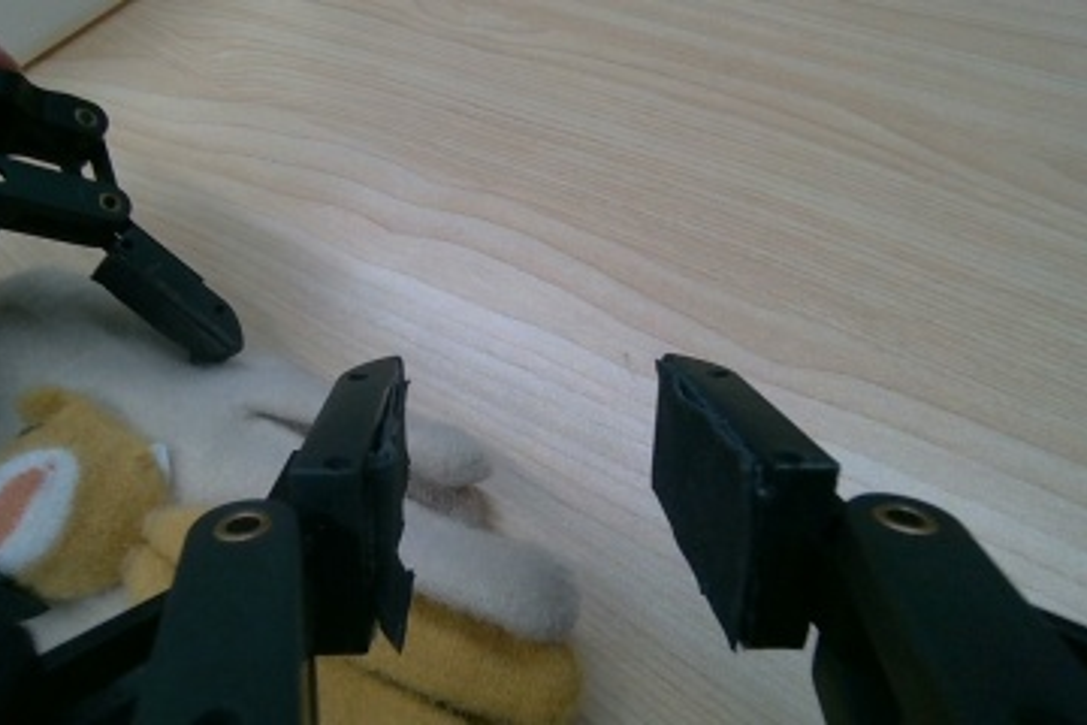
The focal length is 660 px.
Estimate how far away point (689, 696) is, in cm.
14.5
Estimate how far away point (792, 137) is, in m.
0.233
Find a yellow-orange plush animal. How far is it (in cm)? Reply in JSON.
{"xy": [46, 518], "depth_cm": 12.7}
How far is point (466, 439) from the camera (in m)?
0.163
